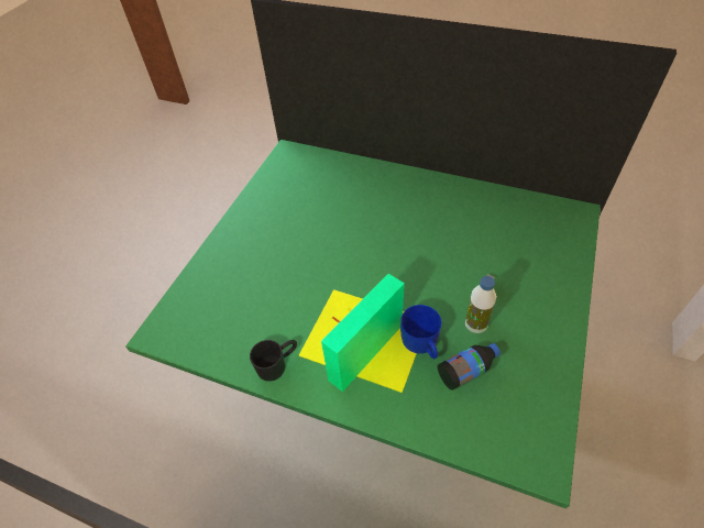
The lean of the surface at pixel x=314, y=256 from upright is 90 degrees.
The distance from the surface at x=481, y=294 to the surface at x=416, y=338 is 6.7 in.
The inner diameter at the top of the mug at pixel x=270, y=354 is 2.6 in.
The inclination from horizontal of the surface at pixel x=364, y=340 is 90 degrees.
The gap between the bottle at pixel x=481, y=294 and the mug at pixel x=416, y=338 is 2.9 in.
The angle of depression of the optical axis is 50 degrees.
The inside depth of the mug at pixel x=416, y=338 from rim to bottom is 2.7 in.
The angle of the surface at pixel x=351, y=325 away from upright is 90 degrees.
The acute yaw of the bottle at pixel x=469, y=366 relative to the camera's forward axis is 65 degrees.
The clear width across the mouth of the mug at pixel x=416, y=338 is 3.5 in.
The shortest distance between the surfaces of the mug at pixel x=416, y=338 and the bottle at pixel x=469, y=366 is 0.6 in.
